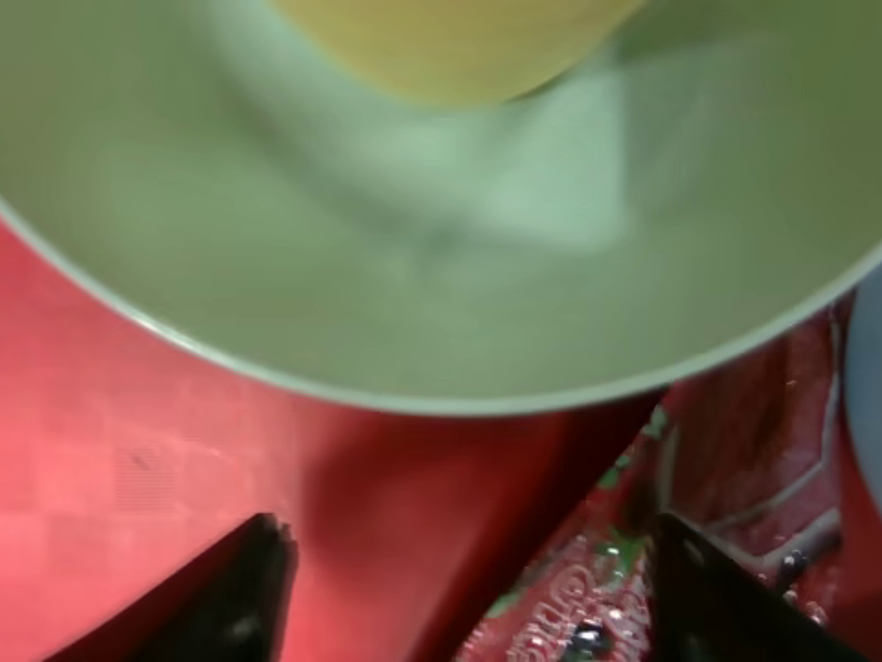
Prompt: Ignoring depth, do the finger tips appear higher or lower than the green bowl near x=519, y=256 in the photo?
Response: lower

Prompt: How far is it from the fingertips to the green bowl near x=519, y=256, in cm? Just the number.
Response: 4.8

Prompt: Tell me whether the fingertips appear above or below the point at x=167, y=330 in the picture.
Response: below

